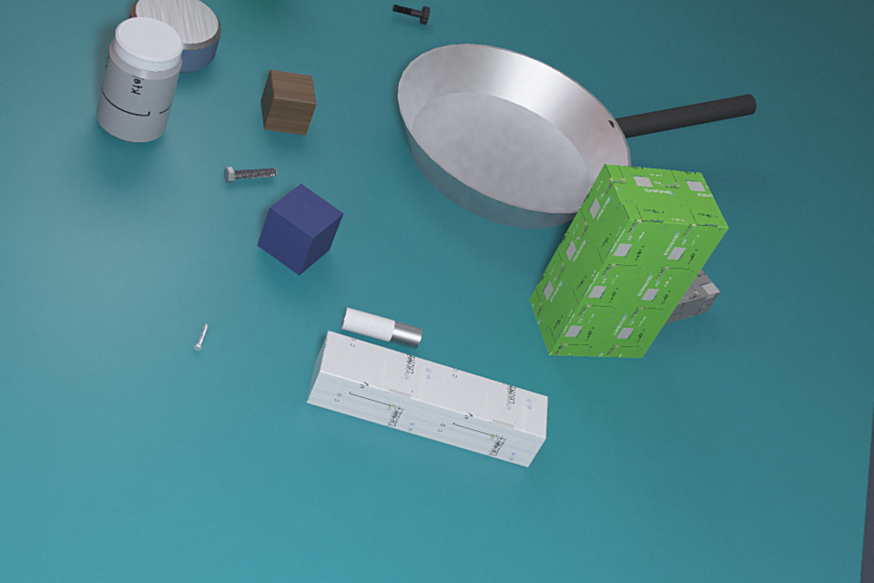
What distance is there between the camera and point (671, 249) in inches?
43.85

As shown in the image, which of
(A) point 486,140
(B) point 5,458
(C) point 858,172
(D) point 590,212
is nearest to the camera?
(B) point 5,458

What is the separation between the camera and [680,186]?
112.6 centimetres

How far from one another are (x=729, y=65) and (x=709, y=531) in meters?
0.70

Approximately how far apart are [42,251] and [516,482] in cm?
41.5

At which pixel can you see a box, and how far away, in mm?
[626, 261], 1113 mm

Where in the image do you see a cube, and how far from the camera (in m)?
(288, 102), 1.247 m

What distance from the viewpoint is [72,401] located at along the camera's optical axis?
3.263ft

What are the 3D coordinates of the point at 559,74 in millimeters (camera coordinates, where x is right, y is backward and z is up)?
(126, -1409, 223)

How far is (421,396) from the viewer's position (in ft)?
3.45

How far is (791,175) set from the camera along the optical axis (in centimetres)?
150.3

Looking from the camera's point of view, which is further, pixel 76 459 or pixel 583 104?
pixel 583 104

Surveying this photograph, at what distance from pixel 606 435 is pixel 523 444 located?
0.10 metres

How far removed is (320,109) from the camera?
131.4 cm

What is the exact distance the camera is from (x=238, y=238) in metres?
1.16

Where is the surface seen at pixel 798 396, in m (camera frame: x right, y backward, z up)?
(0.332, -1.258, -0.096)

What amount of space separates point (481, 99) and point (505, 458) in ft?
1.49

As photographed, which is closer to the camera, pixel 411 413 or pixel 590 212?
pixel 411 413

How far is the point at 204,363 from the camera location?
105.8cm
